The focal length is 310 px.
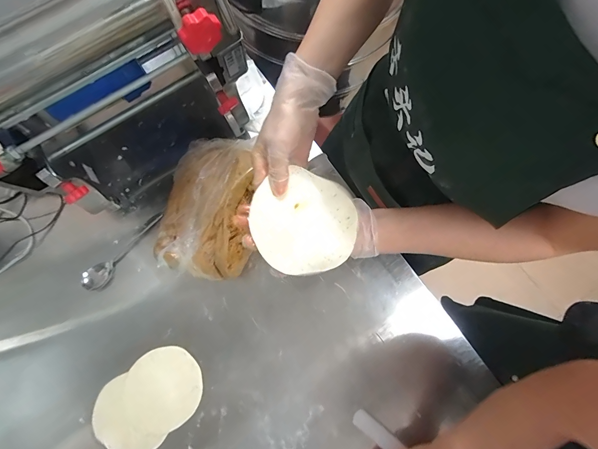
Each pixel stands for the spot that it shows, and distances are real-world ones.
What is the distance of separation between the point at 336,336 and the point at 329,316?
3.7 centimetres

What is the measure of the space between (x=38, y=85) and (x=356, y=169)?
0.422 meters

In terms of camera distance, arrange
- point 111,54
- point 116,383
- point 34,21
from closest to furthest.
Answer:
point 34,21 → point 111,54 → point 116,383

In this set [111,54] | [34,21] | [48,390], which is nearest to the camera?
[34,21]

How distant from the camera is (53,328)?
0.752 m

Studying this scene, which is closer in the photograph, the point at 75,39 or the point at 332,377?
the point at 75,39

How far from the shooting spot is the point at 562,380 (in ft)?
1.106

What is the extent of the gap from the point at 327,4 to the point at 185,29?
16.9 cm

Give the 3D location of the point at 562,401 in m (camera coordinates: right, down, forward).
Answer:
(0.268, 0.180, 0.320)

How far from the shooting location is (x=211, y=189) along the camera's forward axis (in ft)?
1.732

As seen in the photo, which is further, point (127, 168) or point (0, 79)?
point (127, 168)

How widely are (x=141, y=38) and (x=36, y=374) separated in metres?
0.776

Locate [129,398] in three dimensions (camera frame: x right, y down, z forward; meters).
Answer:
(-0.291, 0.300, 0.543)

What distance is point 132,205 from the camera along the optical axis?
0.615m

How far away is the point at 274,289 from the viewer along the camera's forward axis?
58.4 centimetres

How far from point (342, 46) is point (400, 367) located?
547 mm

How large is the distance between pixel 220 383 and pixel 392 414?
321mm

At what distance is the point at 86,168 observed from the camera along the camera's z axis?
55.0 cm

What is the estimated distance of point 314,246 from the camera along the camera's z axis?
0.380 m

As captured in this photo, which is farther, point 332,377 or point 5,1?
point 5,1

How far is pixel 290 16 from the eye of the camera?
0.713m

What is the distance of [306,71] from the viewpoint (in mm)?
351

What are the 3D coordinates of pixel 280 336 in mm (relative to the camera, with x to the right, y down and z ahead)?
(-34, 204, 570)
